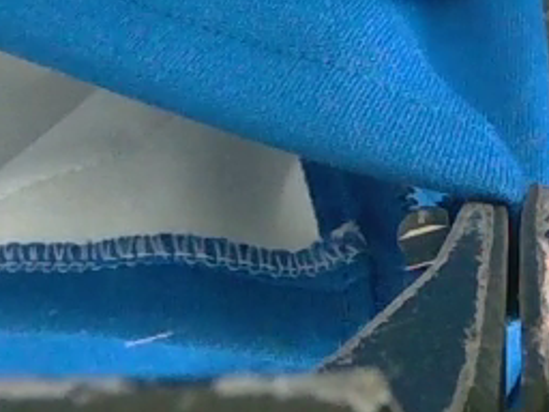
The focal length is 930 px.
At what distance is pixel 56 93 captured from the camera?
0.27 m

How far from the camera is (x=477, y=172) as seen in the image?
5.76 inches

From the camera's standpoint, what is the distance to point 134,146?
281mm

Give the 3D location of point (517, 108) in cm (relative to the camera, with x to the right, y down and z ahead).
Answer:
(4.1, -1.6, 15.5)

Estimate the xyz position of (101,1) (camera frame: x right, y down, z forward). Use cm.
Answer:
(-3.1, -3.8, 18.2)

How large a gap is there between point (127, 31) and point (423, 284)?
96mm

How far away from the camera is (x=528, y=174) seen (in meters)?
0.15

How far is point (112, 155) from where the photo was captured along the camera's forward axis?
277mm

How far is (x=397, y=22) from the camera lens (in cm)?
16.5

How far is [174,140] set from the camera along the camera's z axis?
0.29 meters

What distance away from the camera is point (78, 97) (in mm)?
275

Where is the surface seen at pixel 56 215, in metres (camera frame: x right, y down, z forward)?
(-0.053, 0.001, 0.262)

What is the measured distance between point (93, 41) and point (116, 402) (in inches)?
5.84

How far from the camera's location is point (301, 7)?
16.9 cm
